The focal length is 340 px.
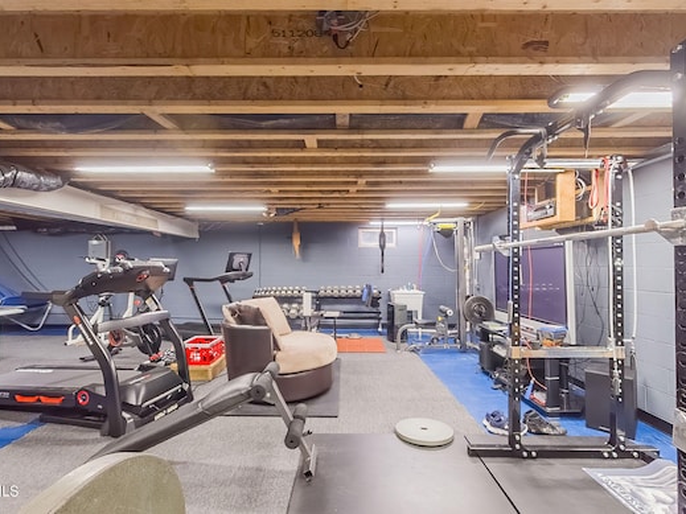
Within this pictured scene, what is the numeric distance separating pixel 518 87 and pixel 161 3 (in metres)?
1.96

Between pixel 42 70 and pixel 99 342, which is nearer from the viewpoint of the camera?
pixel 42 70

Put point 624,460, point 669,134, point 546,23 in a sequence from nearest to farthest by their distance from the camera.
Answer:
point 546,23 < point 624,460 < point 669,134

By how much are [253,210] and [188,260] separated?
272 centimetres

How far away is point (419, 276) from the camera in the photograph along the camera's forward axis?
7.75 metres

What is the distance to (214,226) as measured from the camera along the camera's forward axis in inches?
304

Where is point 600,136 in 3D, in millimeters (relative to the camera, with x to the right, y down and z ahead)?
(2065, -965, 2794)

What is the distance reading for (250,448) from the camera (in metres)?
2.56

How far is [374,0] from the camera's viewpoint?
1424 mm

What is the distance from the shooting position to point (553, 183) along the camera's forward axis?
11.2 feet

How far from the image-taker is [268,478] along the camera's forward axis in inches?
85.8

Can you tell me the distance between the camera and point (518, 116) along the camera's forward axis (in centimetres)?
256

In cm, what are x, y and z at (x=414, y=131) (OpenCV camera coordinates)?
(54, -95, 260)

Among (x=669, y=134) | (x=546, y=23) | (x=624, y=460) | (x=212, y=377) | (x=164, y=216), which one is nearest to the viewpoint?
(x=546, y=23)

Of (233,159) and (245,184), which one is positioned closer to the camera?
(233,159)

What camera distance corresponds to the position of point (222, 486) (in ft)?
6.87

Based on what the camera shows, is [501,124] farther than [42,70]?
Yes

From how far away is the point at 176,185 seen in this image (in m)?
4.27

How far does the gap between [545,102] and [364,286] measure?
18.9 feet

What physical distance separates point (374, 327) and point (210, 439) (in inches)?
204

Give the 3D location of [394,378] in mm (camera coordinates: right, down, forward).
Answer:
(621, 1475, 4180)

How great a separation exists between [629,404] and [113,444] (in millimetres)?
3672

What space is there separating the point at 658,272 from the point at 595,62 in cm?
226
